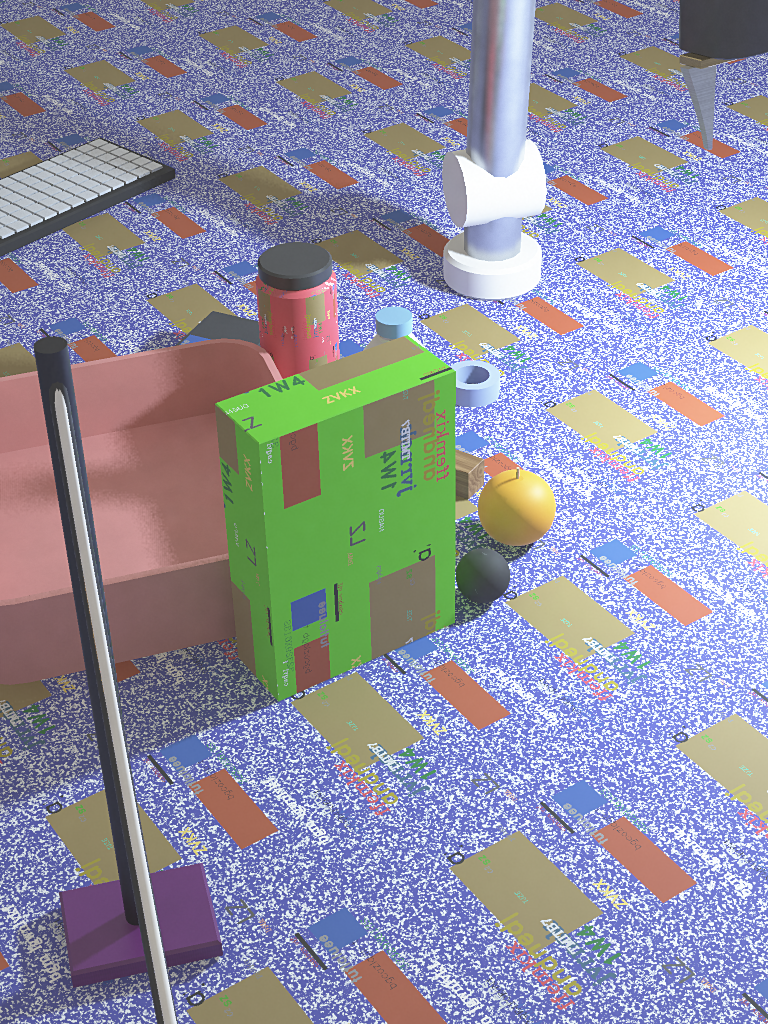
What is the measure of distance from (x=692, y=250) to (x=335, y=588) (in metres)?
0.749

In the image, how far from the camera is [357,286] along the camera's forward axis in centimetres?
179.6

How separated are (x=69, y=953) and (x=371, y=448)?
38.9 cm

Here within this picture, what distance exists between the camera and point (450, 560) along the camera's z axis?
1.325 metres

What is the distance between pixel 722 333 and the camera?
1706 millimetres

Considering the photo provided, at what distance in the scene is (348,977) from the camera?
3.587 feet

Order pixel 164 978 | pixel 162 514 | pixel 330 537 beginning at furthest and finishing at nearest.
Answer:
pixel 162 514 → pixel 330 537 → pixel 164 978

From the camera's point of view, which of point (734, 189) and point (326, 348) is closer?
point (326, 348)

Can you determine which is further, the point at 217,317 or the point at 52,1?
the point at 52,1

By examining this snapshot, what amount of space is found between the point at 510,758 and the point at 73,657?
336mm

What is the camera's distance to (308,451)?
3.901 ft

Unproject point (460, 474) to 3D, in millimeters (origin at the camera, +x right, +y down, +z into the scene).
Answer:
(64, -31, 1484)

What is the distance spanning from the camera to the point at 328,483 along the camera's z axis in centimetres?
121.4

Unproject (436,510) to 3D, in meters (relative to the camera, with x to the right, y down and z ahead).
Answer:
(0.038, -0.001, 1.289)

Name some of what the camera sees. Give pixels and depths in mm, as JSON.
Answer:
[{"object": "jar", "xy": [297, 307], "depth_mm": 1519}]

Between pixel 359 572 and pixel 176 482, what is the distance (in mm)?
300

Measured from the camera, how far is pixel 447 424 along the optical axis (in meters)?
1.251

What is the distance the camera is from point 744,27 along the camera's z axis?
113.8 centimetres
